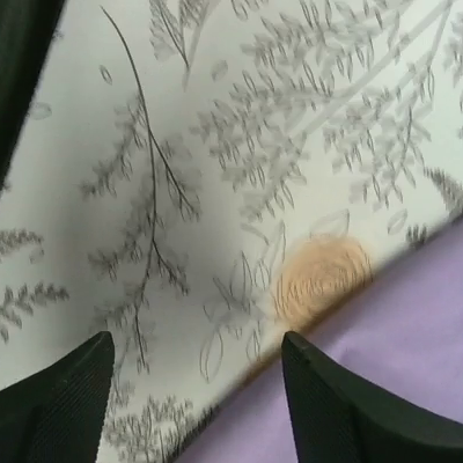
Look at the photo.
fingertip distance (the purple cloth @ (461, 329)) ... 4.6 in.
